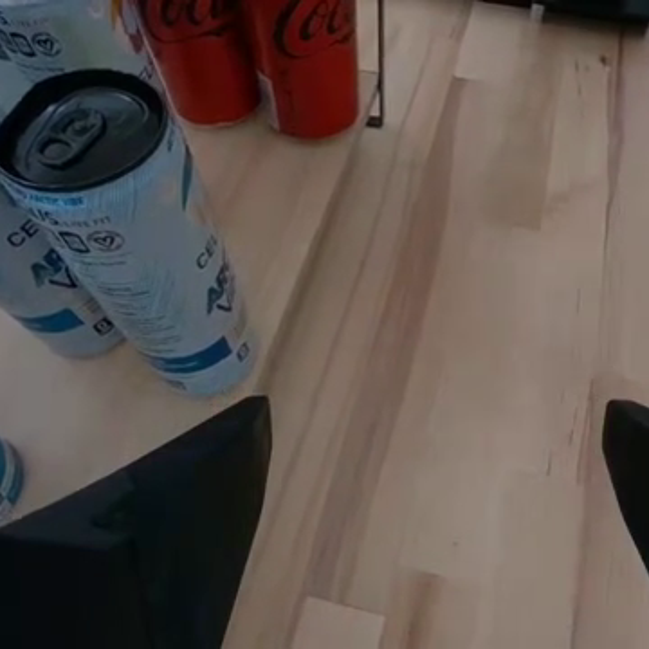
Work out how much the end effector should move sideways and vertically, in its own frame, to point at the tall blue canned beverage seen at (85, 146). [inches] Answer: Left: 4.2 inches, up: 1.9 inches
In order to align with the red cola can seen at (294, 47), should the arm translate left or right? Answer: Left
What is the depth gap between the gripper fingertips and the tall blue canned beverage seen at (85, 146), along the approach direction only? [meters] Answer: 0.090 meters
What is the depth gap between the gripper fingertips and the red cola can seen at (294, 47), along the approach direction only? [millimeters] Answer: 279 millimeters
